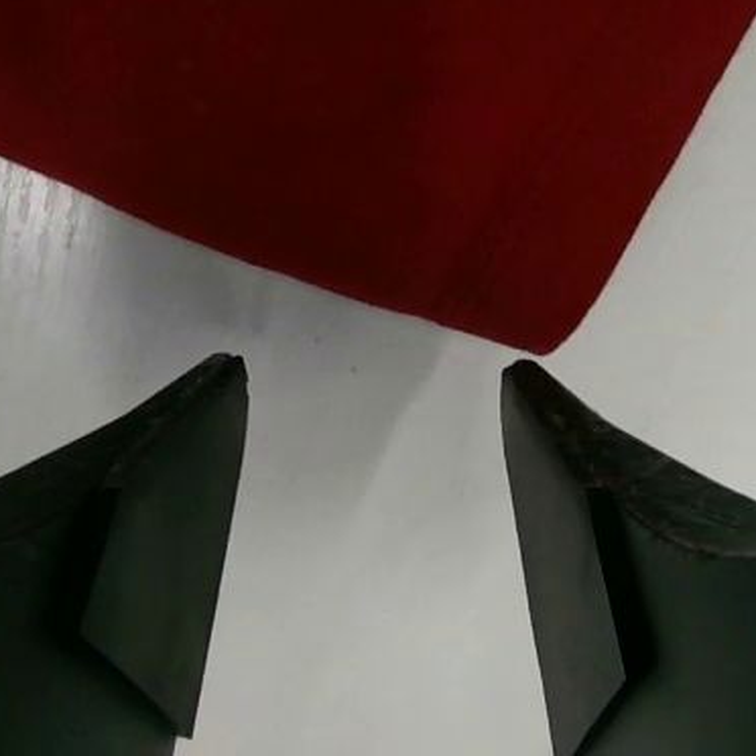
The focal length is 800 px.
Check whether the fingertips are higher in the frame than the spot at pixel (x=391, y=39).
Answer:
No.
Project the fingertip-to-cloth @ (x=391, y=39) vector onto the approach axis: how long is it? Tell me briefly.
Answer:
Looks like 3.0 cm.
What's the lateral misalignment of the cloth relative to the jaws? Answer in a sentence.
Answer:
It comes to 0.4 cm to the right.
